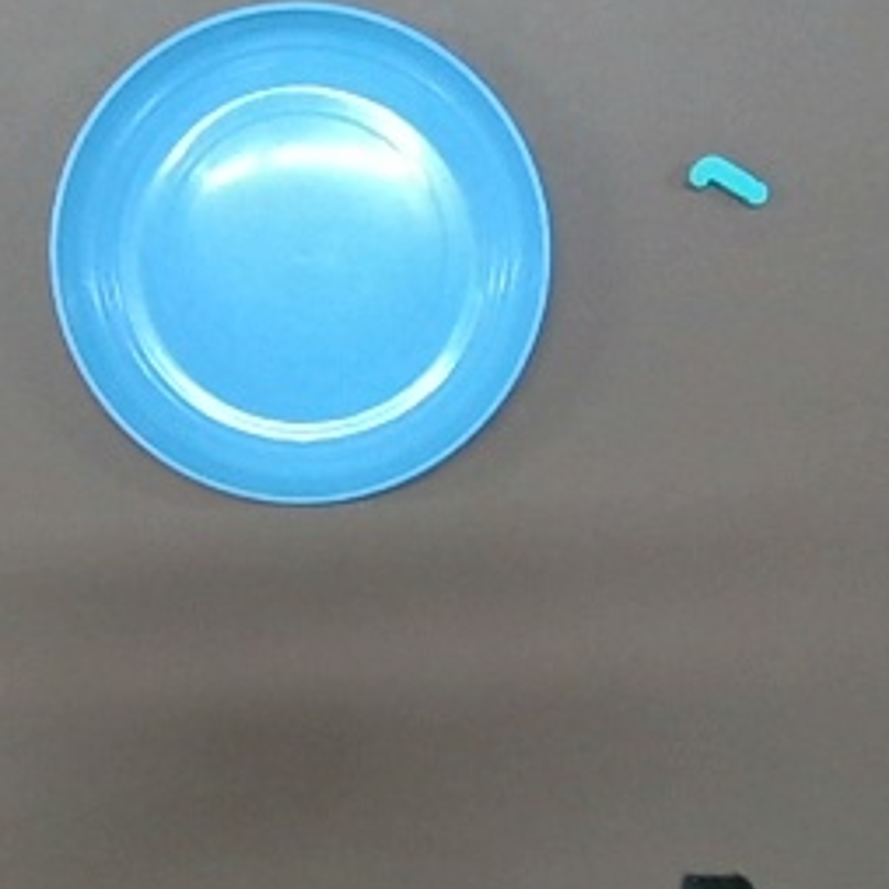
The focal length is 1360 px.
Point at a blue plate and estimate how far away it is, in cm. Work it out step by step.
Pixel: (299, 211)
Edge pixels: (301, 5), (301, 502)
Size in the image = 502 - 5 = 497 px
Actual size: about 19.7 cm
Distance = focal length * actual size / size in the image = 1360 * 19.7 / 497 = 53.9 cm
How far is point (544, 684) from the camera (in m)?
0.578
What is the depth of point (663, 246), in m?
0.559
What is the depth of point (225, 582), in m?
0.573
